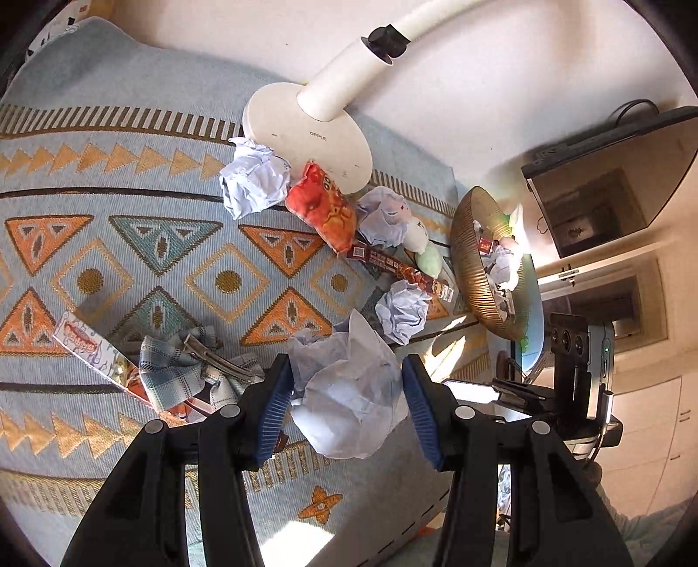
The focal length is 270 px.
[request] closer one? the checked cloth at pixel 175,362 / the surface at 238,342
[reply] the checked cloth at pixel 175,362
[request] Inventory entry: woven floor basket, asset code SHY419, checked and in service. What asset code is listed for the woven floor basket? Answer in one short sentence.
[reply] The asset code listed is SHY419.
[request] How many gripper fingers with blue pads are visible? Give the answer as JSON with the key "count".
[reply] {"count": 2}
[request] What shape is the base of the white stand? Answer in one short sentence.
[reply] The base of the white stand is round.
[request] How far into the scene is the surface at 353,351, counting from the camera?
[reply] approximately 100 millimetres
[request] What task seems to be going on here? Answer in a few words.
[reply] Picking up litter
